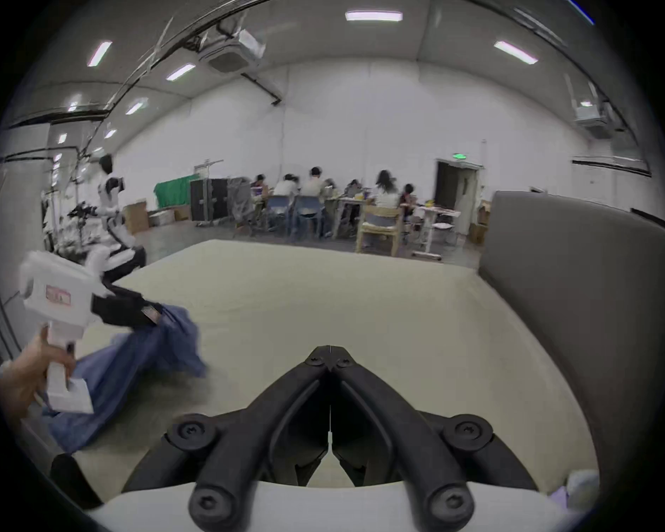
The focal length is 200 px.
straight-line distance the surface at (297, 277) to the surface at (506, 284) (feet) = 3
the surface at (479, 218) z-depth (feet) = 16
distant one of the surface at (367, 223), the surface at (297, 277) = surface at (367, 223)
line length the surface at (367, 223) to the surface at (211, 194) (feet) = 14
